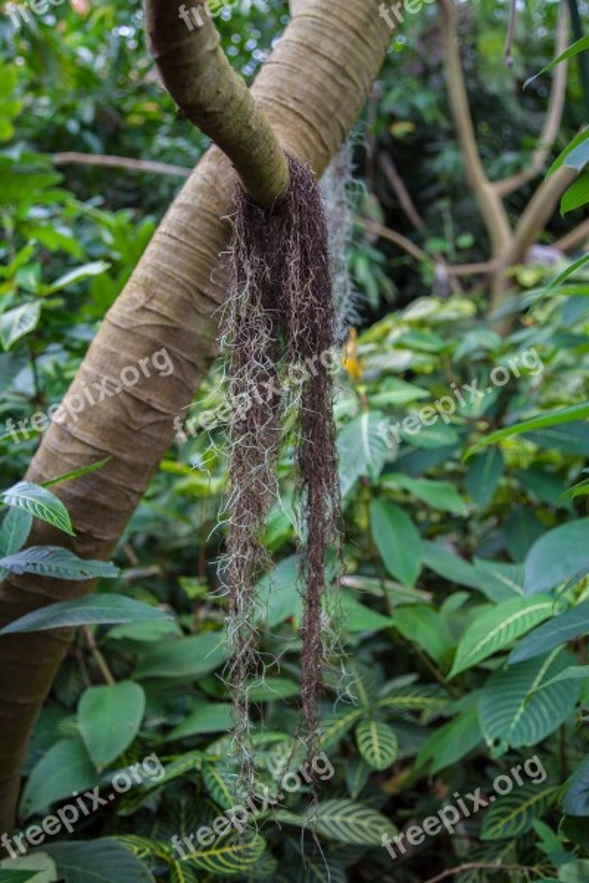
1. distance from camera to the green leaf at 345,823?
about 1.86 m
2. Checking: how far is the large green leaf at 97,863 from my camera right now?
about 1.68 m
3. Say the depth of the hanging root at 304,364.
about 1.58 m
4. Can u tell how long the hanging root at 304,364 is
about 0.79 m
